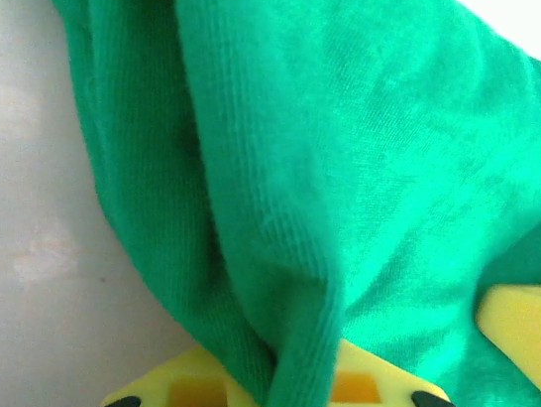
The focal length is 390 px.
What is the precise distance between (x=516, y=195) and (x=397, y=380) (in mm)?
129

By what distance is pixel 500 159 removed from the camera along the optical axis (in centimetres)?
15.4

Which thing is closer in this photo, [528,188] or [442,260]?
[442,260]

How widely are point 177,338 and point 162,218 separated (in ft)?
0.12

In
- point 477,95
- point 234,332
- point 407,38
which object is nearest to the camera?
point 234,332

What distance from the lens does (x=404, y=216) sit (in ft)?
0.41

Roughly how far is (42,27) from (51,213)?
0.115 ft

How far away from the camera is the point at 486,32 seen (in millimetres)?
149

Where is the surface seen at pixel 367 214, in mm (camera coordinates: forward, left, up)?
(112, -28, -3)

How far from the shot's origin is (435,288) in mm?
131

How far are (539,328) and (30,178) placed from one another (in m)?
0.13

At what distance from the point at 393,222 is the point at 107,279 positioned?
0.272ft

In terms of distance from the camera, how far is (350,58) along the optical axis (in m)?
0.11

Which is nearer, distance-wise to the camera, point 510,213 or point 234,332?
point 234,332

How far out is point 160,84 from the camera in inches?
2.77

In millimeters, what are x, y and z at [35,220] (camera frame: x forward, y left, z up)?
(73, 45, -3)

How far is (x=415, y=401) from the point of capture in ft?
0.20

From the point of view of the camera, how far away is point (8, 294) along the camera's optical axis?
7.1 cm

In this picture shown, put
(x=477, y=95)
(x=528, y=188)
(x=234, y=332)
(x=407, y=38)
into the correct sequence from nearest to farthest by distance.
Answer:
(x=234, y=332) → (x=407, y=38) → (x=477, y=95) → (x=528, y=188)

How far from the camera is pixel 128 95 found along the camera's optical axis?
69mm

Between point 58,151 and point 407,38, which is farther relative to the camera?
point 407,38

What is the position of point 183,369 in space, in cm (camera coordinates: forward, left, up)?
(7.2, 1.6, -3.1)

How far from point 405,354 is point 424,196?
0.05 metres
